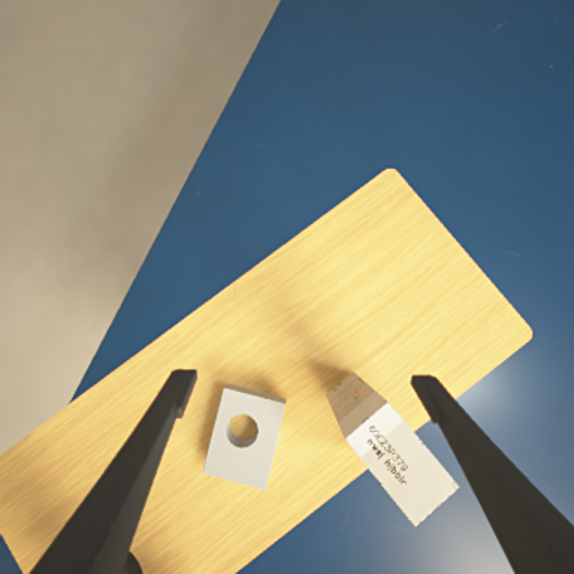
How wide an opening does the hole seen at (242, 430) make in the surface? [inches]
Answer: 1.4 in
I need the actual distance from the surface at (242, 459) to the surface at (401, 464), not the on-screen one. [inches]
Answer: 6.7 in
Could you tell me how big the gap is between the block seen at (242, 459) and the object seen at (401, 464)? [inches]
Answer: 1.8 in
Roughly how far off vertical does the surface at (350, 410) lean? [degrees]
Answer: 0°
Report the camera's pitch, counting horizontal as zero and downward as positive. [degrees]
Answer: 84°
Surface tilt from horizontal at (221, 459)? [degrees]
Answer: 0°
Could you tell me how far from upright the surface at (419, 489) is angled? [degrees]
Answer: 90°
